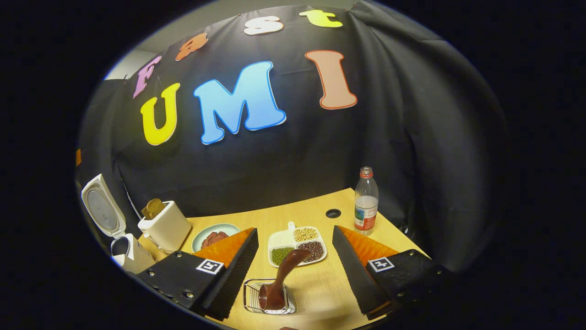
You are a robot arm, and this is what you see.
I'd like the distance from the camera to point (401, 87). approximately 36.5cm
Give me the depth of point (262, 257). approximately 32.7cm
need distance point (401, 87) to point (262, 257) approximately 80.9cm
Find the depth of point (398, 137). approximately 45.5cm
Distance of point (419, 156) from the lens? approximately 39.9cm
